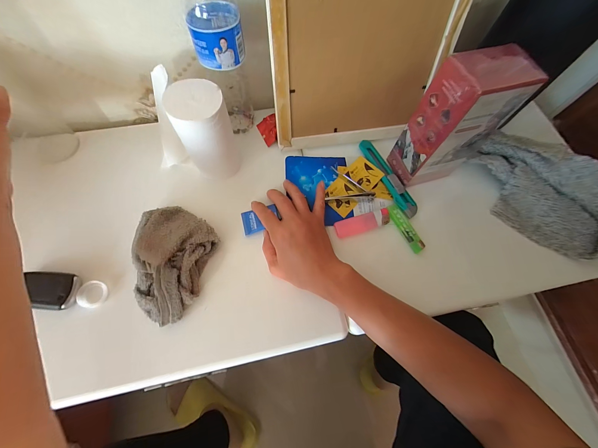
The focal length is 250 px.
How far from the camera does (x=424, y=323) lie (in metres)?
0.285

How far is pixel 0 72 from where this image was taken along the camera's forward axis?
0.328 meters

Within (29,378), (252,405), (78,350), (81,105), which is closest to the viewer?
(29,378)

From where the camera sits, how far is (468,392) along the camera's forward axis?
0.874 ft

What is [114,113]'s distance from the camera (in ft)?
1.402

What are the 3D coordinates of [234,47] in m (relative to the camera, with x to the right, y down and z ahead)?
(-0.078, -0.214, 0.308)

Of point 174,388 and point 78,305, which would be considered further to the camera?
point 174,388

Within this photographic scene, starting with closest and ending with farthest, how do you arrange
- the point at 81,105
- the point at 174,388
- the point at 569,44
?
the point at 569,44 → the point at 81,105 → the point at 174,388

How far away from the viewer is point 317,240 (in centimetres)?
31.0

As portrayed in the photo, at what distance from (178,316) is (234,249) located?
105mm

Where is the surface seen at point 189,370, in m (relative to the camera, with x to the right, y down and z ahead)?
(-0.128, 0.170, 0.294)

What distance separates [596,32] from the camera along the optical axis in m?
0.306

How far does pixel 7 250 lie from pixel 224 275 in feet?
0.681

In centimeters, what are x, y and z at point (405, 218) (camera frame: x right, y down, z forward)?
(15.5, -0.8, 36.8)

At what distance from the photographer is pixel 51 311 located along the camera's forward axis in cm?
29.6

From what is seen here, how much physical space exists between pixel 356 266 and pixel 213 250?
0.648 feet

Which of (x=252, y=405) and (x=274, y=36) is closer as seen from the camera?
(x=274, y=36)

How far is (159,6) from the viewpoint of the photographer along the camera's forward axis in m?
0.316

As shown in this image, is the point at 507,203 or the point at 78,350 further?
the point at 507,203

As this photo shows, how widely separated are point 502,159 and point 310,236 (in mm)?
333

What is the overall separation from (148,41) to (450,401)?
1.924 ft

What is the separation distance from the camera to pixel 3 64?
324 millimetres

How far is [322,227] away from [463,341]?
208mm
